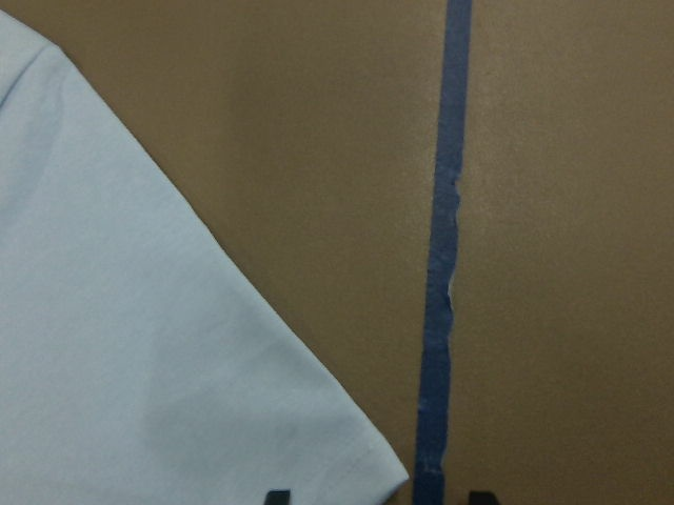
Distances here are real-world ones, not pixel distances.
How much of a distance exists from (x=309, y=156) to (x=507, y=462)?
0.13m

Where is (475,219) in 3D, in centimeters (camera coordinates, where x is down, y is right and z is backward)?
(-1.2, 5.0, -17.9)

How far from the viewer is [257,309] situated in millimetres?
179

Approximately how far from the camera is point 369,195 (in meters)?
0.19

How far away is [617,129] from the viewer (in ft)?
0.60

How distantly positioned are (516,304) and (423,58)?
0.344 feet

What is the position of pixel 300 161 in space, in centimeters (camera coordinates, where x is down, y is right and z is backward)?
(-3.5, -1.5, -19.3)

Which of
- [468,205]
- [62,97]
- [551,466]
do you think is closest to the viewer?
[551,466]

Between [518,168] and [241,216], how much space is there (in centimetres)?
10.7

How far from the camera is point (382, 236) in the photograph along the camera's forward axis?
18.1cm

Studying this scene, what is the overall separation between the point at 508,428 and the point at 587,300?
0.05 m

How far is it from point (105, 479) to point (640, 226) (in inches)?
8.20

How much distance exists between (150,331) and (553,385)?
14.4 cm

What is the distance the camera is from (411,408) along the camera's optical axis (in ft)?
0.54

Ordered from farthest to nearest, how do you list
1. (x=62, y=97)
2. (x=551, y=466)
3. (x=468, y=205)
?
(x=62, y=97)
(x=468, y=205)
(x=551, y=466)

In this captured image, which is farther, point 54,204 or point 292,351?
point 54,204

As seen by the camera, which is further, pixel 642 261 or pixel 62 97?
pixel 62 97

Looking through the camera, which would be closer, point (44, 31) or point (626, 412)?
point (626, 412)

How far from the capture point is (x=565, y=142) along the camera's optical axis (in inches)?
7.19

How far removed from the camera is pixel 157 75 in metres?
0.21

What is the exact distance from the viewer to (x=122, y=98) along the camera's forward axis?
0.690 ft

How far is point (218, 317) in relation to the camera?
0.18 m

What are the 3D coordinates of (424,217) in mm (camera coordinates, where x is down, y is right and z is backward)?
(-13, 32, -181)
